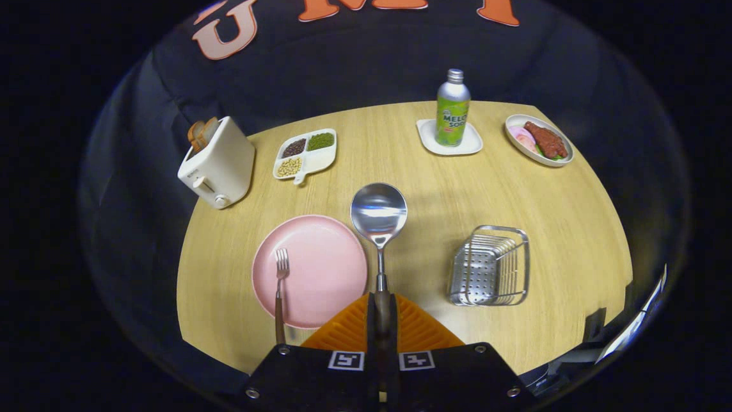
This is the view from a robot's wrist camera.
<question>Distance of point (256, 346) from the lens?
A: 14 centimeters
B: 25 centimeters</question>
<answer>B: 25 centimeters</answer>
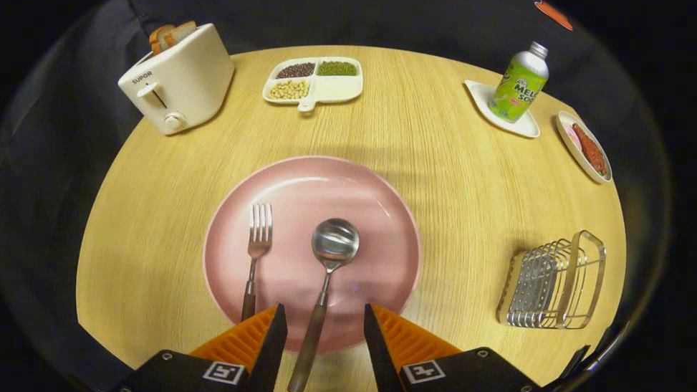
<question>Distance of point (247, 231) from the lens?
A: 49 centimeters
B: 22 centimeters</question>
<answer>B: 22 centimeters</answer>
